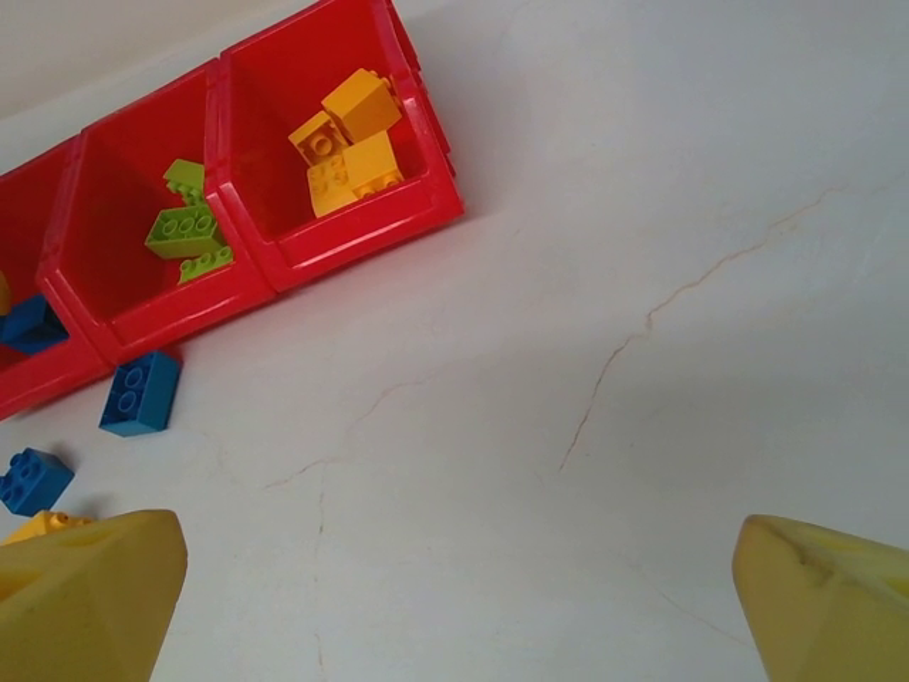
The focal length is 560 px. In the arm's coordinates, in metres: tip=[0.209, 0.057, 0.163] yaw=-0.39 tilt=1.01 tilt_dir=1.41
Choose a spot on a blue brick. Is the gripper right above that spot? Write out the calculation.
Blue brick: at (144, 390)
Spot straight below the gripper: (589, 603)
Gap right in the picture ≈ -0.249 m
Gap up in the picture ≈ 0.118 m
Picture right, in the arm's axes = (cos(yaw), sin(yaw)) = (cos(-0.39), sin(-0.39)) = (0.925, -0.380)
Picture up, in the arm's axes = (-sin(yaw), cos(yaw)) = (0.380, 0.925)
Move = gap right × picture right + gap up × picture up = -0.249 × (0.925, -0.380) + 0.118 × (0.380, 0.925) = (-0.185, 0.204) m
Target = tip + move = (0.209, 0.057) + (-0.185, 0.204) = (0.024, 0.261) m
Distance to move = √((-0.185)² + 0.204²) = 0.275 m
Lined up (within 0.02 m)? 0.275 ≥ 0.02, so no
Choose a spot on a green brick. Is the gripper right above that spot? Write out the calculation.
Green brick: at (185, 233)
Spot straight below the gripper: (589, 603)
Gap right in the picture ≈ -0.249 m
Gap up in the picture ≈ 0.236 m
Picture right, in the arm's axes = (cos(yaw), sin(yaw)) = (cos(-0.39), sin(-0.39)) = (0.925, -0.380)
Picture up, in the arm's axes = (-sin(yaw), cos(yaw)) = (0.380, 0.925)
Move = gap right × picture right + gap up × picture up = -0.249 × (0.925, -0.380) + 0.236 × (0.380, 0.925) = (-0.141, 0.313) m
Target = tip + move = (0.209, 0.057) + (-0.141, 0.313) = (0.068, 0.370) m
Distance to move = √((-0.141)² + 0.313²) = 0.343 m
Lined up (within 0.02 m)? 0.343 ≥ 0.02, so no
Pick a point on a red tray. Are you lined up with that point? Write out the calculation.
Red tray: at (276, 77)
Spot straight below the gripper: (589, 603)
Gap right in the picture ≈ -0.172 m
Gap up in the picture ≈ 0.331 m
Picture right, in the arm's axes = (cos(yaw), sin(yaw)) = (cos(-0.39), sin(-0.39)) = (0.925, -0.380)
Picture up, in the arm's axes = (-sin(yaw), cos(yaw)) = (0.380, 0.925)
Move = gap right × picture right + gap up × picture up = -0.172 × (0.925, -0.380) + 0.331 × (0.380, 0.925) = (-0.033, 0.372) m
Target = tip + move = (0.209, 0.057) + (-0.033, 0.372) = (0.176, 0.429) m
Distance to move = √((-0.033)² + 0.372²) = 0.373 m
Lined up (within 0.02 m)? 0.373 ≥ 0.02, so no
